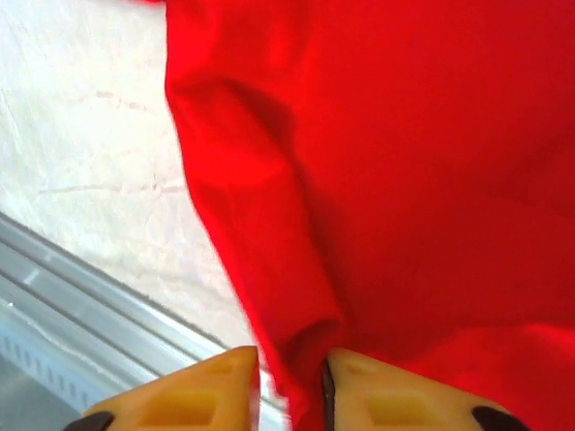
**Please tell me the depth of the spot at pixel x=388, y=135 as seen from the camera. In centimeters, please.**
About 11.5 centimeters.

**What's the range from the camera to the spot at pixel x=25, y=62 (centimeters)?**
About 17.1 centimeters.

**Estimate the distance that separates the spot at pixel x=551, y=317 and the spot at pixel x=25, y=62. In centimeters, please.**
About 21.7 centimeters.

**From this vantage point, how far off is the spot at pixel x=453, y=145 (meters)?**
About 0.109 meters.

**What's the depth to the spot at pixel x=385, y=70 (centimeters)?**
About 10.9 centimeters.

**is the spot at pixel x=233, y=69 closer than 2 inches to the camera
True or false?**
False.

